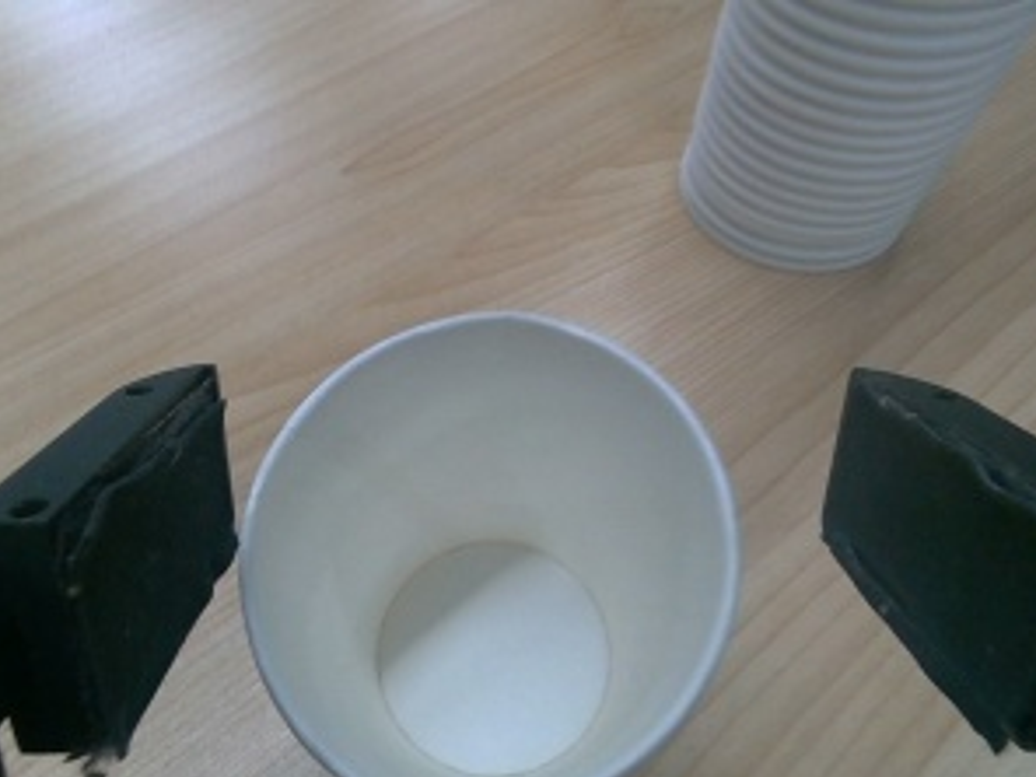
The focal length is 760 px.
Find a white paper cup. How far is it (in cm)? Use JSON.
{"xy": [491, 561], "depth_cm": 18.3}
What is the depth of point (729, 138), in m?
0.21
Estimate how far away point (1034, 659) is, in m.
0.07
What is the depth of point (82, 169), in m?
0.26
